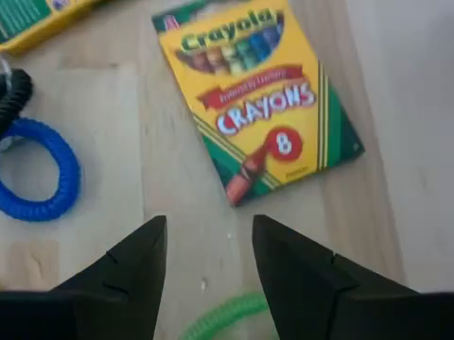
With respect to the crayon box located at 279,135, the blue coil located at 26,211 is positioned to the left in the frame.
Sliding the blue coil over to the crayon box located at 279,135 would move it in the image in this vertical direction: up.
